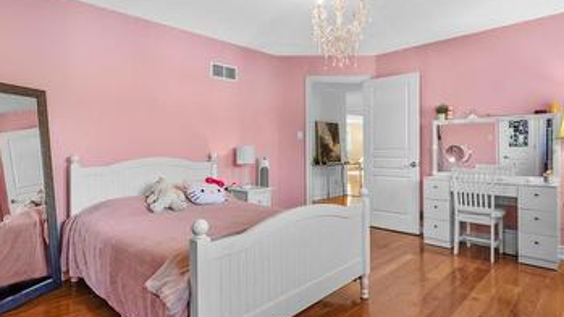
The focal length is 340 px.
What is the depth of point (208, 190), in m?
3.18
